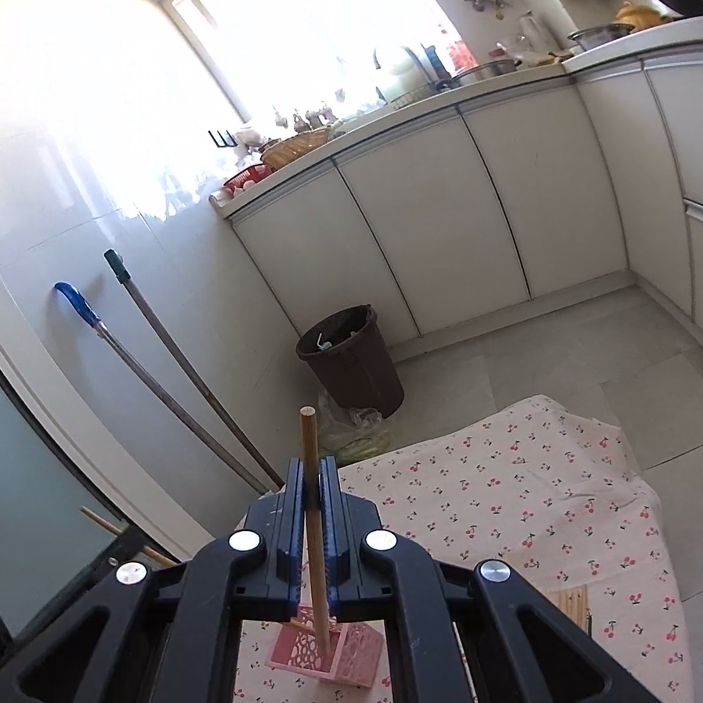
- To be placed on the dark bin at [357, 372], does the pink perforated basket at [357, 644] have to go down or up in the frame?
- Up
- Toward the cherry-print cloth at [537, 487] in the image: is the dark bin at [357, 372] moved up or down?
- Down
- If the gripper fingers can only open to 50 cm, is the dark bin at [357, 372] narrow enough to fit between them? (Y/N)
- Y
